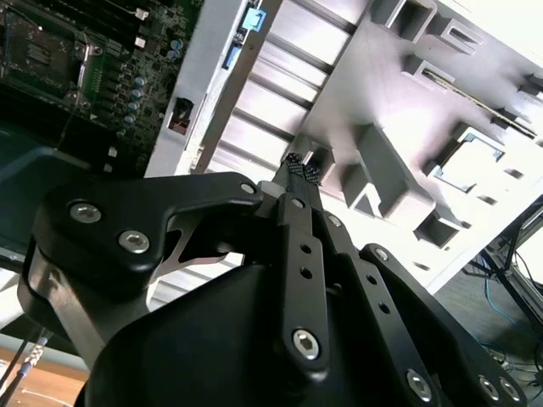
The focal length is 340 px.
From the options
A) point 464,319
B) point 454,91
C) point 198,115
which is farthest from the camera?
point 464,319

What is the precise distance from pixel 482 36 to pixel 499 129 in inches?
3.83

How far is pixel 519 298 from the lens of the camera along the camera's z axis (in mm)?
1014

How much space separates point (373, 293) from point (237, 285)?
3.6 centimetres

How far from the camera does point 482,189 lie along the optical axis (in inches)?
15.23

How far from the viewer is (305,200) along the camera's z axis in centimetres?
12.6

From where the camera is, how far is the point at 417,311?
0.099m

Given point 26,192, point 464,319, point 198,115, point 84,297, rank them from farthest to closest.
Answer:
point 464,319, point 26,192, point 198,115, point 84,297

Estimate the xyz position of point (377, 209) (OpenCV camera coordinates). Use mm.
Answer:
(128, 10, 402)

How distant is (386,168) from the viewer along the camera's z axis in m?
0.279

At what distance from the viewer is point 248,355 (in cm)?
6.4

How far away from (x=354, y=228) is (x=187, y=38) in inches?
11.15

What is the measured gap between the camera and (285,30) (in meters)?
0.308

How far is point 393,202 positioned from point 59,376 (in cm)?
92.0

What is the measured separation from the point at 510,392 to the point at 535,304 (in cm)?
143.9

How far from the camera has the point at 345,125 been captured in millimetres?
349

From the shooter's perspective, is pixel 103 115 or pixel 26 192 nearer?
pixel 26 192

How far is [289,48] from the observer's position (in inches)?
12.43

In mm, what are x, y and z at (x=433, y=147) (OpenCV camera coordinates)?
(174, -58, 357)

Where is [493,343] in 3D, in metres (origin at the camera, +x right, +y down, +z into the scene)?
(1.220, 0.777, 1.817)

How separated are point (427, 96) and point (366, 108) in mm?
59

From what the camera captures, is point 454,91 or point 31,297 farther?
point 454,91

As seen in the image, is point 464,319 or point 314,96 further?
point 464,319
